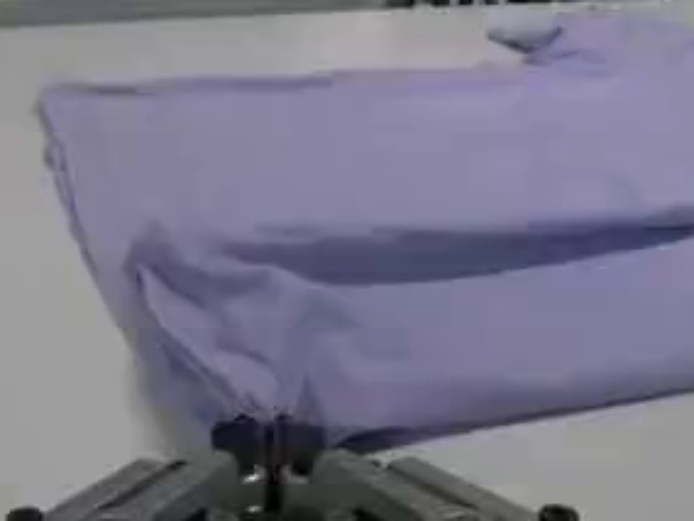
Depth reading at the surface at (372,199)? (Unit: millimetres) -> Around 373 mm.
Depth reading at the surface at (228,262)? (Unit: millimetres) -> Around 296 mm.
Depth reading at the surface at (328,192)? (Unit: millimetres) -> Around 377 mm.
Depth reading at the surface at (663,373)? (Unit: millimetres) -> Around 279 mm.
Depth reading at the surface at (445,275)? (Unit: millimetres) -> Around 332 mm.
Depth reading at the surface at (514,194)? (Unit: millimetres) -> Around 387 mm.
